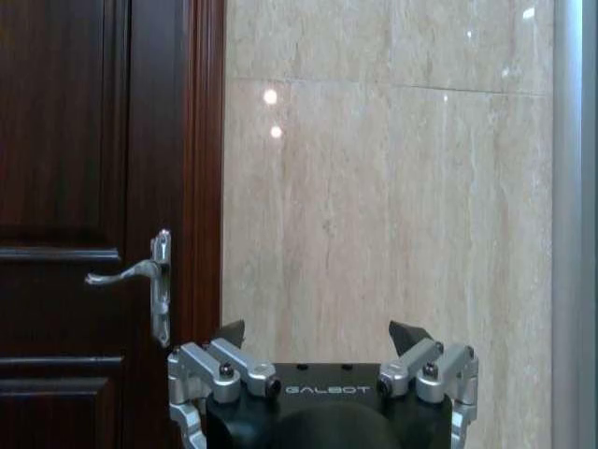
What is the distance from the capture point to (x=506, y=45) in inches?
18.98

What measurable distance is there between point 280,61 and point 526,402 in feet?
1.818

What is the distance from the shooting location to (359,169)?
0.464 metres

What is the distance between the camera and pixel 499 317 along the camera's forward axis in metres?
0.477

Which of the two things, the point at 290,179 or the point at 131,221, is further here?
the point at 131,221

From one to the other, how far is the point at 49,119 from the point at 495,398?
2.701ft

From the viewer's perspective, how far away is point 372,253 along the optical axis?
46.4 cm

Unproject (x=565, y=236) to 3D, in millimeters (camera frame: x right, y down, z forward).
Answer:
(410, 7, 469)

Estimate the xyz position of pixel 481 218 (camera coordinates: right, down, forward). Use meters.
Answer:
(0.283, -0.014, 0.477)

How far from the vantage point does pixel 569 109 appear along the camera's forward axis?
46.7cm

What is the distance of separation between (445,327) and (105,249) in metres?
0.579

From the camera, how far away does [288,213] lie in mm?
456

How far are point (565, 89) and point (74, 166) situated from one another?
81.7cm

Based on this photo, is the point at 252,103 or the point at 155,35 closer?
the point at 252,103

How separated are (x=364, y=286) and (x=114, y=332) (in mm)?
436

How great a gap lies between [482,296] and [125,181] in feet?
2.023

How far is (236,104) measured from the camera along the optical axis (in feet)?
1.482

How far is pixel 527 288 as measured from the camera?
0.481 m

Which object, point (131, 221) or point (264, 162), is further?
point (131, 221)

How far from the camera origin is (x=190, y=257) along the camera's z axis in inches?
16.96

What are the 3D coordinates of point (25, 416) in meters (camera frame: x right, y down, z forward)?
(-0.476, 0.241, 0.523)
